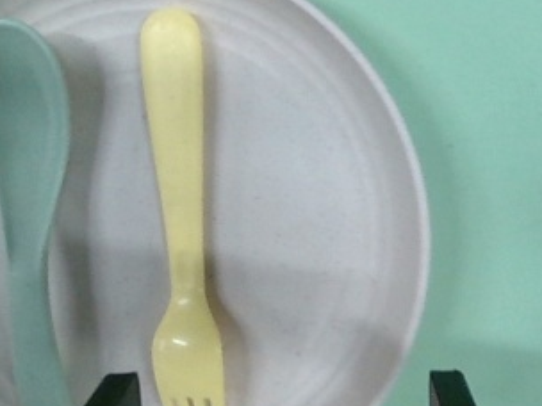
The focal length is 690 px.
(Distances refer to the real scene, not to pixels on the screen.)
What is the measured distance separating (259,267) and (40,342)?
7.8cm

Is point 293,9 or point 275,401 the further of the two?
point 275,401

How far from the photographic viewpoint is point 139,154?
0.254 metres

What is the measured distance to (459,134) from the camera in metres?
0.243

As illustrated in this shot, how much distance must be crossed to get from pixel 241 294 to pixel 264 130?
0.061 m

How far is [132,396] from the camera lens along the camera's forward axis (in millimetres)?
158

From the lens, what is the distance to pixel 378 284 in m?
0.246

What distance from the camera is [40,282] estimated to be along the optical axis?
244mm

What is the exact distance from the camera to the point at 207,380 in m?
0.254

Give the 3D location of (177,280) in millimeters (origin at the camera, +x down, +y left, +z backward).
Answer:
(27, 33, -254)

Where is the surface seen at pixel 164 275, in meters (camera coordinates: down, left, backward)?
(0.026, 0.038, -0.260)

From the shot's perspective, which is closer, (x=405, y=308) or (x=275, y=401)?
(x=405, y=308)

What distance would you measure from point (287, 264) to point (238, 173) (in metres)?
0.038

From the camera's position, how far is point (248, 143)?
9.84 inches

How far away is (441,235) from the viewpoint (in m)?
0.250

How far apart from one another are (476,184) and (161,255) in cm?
11.8

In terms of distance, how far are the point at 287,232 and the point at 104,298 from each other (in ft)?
0.238

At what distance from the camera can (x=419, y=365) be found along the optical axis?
25.7cm

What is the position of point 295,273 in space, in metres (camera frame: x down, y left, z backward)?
(0.025, -0.009, -0.255)
